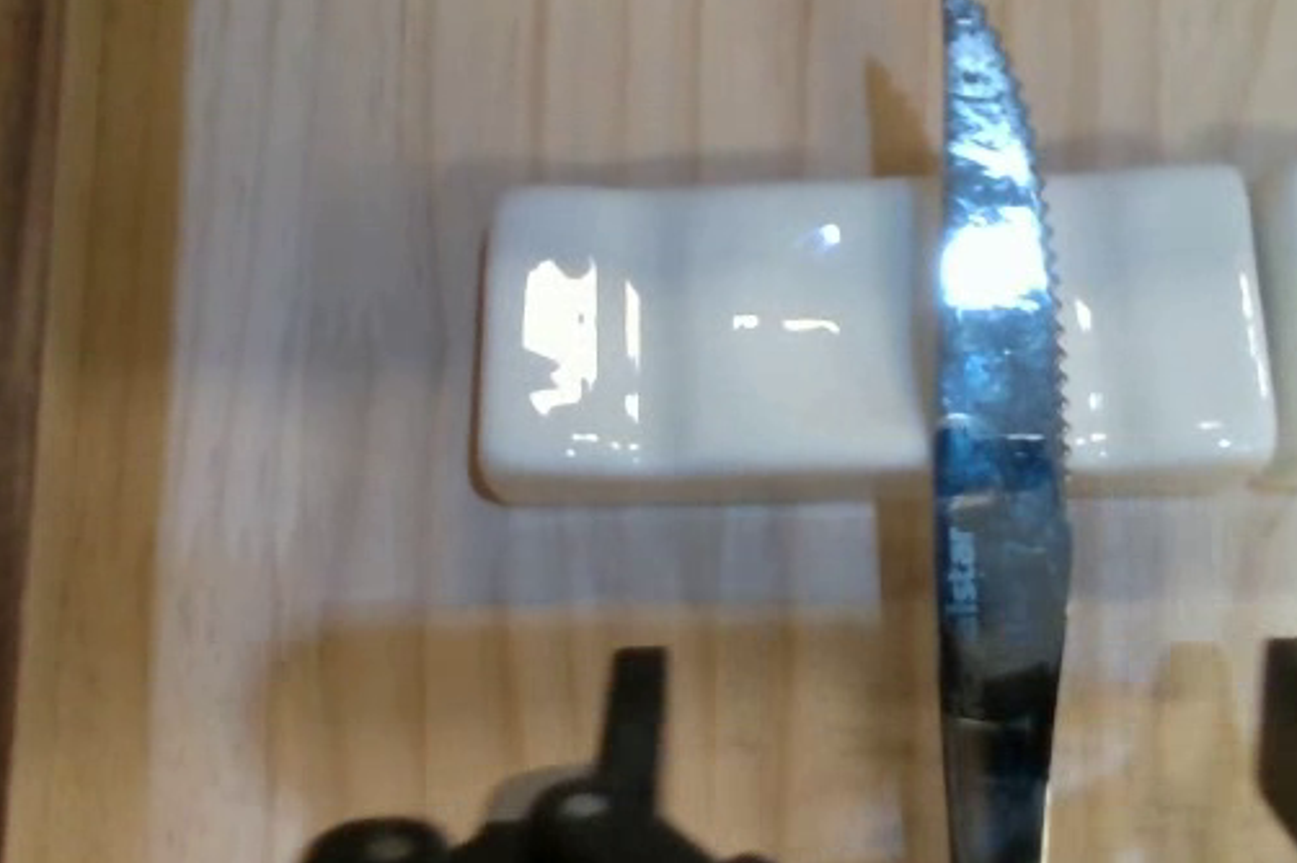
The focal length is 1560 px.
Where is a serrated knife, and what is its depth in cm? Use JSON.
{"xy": [998, 406], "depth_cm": 20.5}
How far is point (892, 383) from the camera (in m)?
0.207
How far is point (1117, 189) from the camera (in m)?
0.215
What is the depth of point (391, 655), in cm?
22.5
